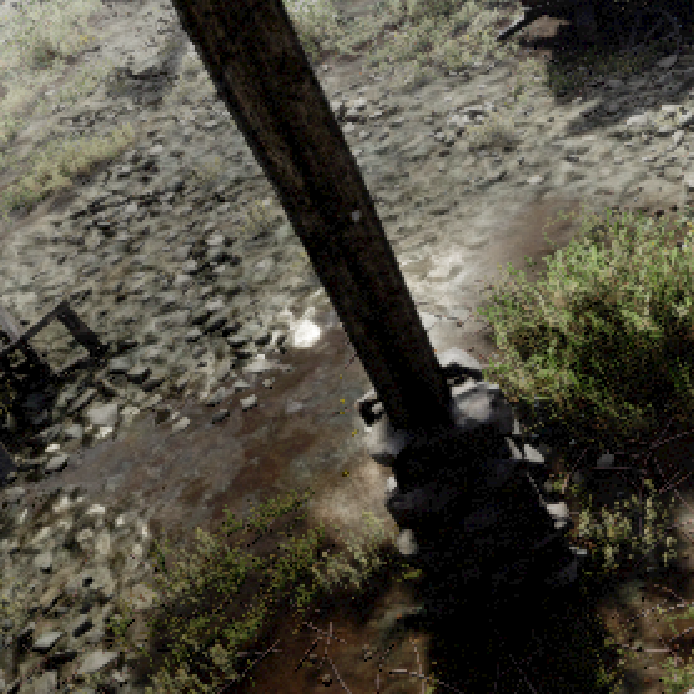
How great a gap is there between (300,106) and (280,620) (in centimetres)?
298

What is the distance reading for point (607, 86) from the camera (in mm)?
7616

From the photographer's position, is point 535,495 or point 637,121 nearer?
point 535,495

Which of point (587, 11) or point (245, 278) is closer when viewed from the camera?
point (245, 278)

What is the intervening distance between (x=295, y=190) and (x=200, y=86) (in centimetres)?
997

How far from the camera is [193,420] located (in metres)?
6.16

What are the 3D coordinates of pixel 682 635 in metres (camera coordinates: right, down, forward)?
(1.56, 1.34, 3.45)

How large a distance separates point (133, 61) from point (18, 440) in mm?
9217

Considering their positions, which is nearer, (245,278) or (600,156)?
(600,156)

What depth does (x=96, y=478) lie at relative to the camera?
20.0 feet

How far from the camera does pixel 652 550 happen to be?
3838 mm

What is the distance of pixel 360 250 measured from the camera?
287 centimetres

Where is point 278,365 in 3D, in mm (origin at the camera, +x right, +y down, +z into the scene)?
(-469, 149, 6266)

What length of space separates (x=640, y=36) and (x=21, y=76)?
11.1m

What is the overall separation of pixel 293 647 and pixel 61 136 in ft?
32.9

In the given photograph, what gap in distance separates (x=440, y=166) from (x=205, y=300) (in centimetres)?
252

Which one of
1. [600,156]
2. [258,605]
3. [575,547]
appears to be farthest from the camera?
[600,156]

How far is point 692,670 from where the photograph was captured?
10.7 ft

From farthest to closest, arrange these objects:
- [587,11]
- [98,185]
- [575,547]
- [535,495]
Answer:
[98,185]
[587,11]
[575,547]
[535,495]

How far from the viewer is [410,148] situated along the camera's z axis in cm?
818

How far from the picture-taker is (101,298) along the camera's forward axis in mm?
8176

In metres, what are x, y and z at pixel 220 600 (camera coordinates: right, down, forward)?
(-0.69, 1.47, 4.77)

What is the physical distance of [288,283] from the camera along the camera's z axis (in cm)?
711
